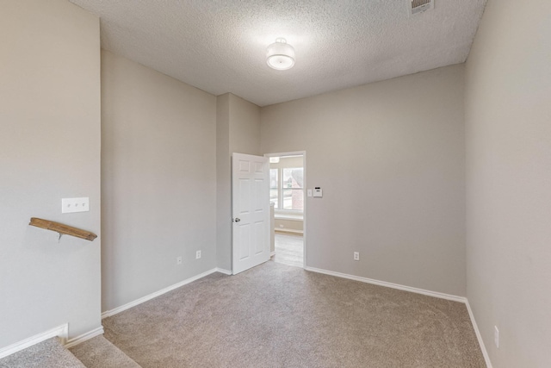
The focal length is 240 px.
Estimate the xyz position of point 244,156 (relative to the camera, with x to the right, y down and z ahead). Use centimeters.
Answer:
(-50, -45, 404)

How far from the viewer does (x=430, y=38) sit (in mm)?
2467

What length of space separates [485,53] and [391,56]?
0.95 meters

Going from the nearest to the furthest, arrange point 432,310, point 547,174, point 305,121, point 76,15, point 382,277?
point 547,174
point 76,15
point 432,310
point 382,277
point 305,121

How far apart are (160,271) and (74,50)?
2531 mm

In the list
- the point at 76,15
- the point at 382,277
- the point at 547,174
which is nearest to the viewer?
the point at 547,174

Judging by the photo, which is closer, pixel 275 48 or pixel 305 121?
pixel 275 48

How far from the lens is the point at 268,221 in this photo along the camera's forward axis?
4.57 meters

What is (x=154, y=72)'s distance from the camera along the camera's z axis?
3.12 m

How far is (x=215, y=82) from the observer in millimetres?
3494

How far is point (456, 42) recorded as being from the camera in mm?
2529

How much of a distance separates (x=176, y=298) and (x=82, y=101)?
93.5 inches

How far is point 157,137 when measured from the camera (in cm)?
314

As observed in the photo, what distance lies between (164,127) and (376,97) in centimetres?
297

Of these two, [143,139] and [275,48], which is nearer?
[275,48]

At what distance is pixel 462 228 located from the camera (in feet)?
9.63

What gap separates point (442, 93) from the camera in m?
3.05

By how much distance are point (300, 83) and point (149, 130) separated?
2.15 m

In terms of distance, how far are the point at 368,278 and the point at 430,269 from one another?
81cm

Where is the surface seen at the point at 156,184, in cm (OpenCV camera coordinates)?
(-153, 1, 313)

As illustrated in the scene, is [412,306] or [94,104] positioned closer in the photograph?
[94,104]

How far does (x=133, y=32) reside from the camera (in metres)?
2.38

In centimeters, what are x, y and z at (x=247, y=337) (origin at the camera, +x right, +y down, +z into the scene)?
(-26, 143, 228)
